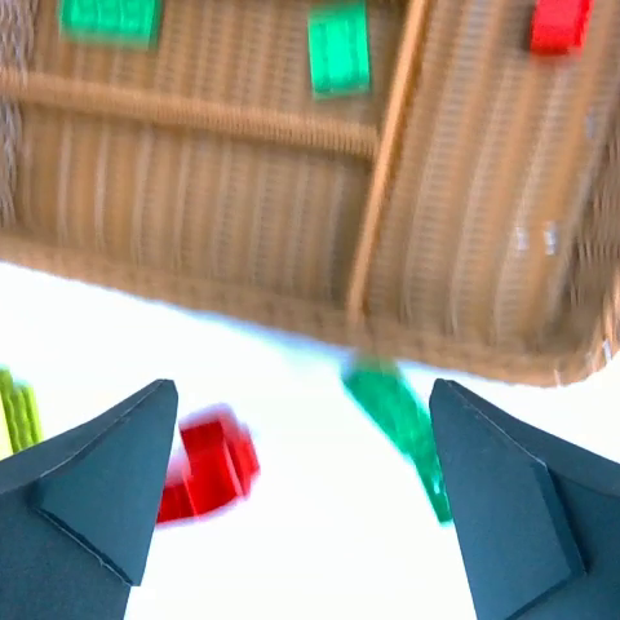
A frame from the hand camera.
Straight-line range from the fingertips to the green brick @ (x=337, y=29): 21.5 cm.
